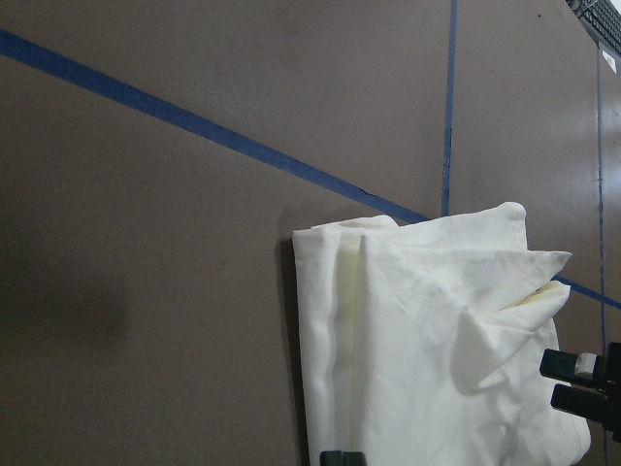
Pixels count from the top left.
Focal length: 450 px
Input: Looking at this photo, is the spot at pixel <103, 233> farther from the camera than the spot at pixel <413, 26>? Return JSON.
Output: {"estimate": false}
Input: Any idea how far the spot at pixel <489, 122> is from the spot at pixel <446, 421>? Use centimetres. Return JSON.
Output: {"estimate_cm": 28.2}
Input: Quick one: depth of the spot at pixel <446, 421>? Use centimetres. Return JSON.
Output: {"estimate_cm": 31.5}
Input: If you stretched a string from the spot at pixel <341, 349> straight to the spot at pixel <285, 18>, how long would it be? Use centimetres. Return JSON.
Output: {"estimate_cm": 20.2}
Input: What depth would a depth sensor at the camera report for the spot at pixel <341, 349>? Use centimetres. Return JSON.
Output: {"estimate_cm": 26.0}
